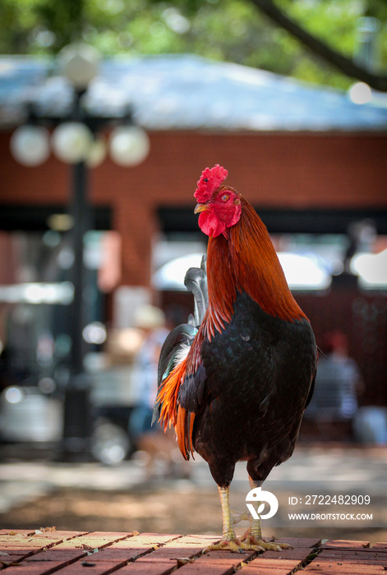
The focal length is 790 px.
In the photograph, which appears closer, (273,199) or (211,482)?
(211,482)

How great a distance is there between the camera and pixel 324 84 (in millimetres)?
29656

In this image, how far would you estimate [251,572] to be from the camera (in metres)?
3.00

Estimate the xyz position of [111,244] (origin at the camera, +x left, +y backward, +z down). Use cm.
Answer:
(242, -2312, -127)

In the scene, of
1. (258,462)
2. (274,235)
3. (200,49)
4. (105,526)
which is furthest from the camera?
(200,49)

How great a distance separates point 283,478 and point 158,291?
6412 millimetres

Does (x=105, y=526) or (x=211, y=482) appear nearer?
(x=105, y=526)

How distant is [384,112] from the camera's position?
1463 centimetres

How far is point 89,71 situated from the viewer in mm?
10086

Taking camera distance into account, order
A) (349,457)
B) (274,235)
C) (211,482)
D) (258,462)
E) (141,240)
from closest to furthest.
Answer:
(258,462)
(211,482)
(349,457)
(141,240)
(274,235)

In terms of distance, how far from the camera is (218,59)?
32.2 meters

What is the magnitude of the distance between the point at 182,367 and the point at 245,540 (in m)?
0.85

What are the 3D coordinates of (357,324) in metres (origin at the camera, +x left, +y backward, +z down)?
(-2.99, -14.28, 0.66)

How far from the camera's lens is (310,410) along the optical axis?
507 inches

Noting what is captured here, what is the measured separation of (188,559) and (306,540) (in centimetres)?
82

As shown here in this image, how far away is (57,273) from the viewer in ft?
76.5

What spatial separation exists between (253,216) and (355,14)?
22935 millimetres

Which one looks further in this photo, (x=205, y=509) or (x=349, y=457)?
(x=349, y=457)

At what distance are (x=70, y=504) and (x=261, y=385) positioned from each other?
5.35 meters

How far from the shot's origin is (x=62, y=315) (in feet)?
63.4

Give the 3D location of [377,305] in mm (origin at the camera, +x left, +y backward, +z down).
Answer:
(-3324, -14188, 319)

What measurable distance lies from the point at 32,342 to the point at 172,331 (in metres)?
19.0

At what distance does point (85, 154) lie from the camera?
10.5 m
